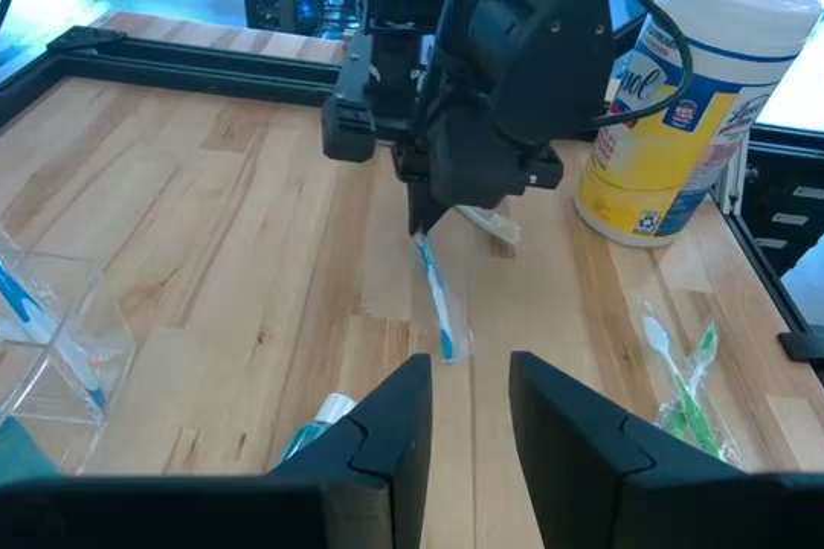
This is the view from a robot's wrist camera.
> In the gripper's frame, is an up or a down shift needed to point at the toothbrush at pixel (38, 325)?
down
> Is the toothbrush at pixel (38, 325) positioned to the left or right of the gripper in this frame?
left
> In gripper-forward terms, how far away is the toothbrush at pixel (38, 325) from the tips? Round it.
14 centimeters
